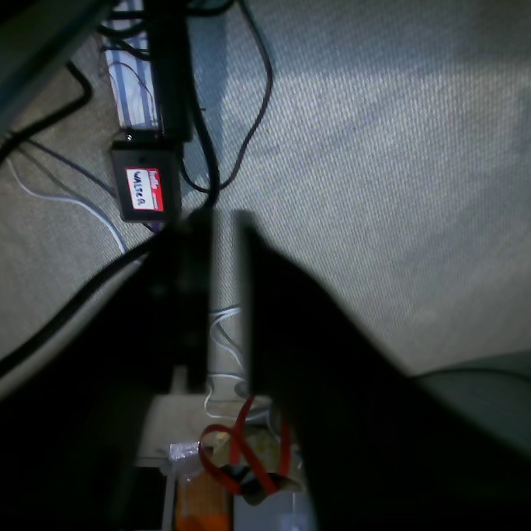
Quick one: depth of the labelled black box at [144, 190] (meters)? Leave out the unit.
0.683
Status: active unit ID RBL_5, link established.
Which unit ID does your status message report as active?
RBL_5
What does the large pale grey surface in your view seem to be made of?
It looks like a woven, textured fabric.
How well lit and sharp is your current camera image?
The image is rather dim and a bit soft, with the dark gripper in the foreground blurred.
Jaw opening for the labelled black box at [144, 190] (meters)? Leave out the unit.
0.103
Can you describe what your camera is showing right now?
My dark gripper is in front of a grey textured surface, with black and pale cables and a small black box bearing a red and white label at the upper left, and a tangle of red straps near an orange item at the bottom.
